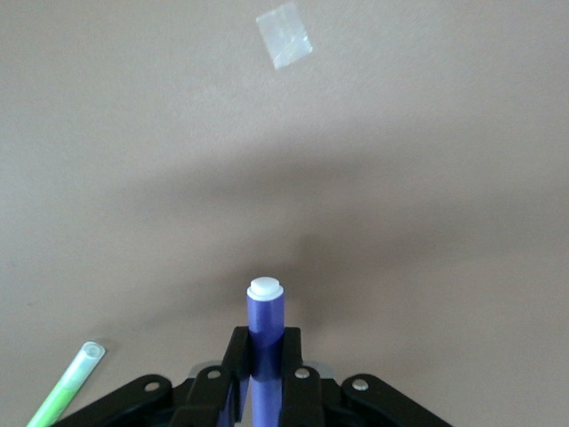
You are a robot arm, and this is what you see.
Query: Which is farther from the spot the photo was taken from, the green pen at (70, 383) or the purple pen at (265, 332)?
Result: the green pen
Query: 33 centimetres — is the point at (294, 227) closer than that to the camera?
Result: yep
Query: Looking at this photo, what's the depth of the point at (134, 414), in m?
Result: 0.098 metres
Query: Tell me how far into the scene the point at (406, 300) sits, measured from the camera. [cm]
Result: 24.0 centimetres
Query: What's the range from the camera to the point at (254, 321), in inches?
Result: 5.7 inches
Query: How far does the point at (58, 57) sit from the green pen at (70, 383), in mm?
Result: 223 millimetres
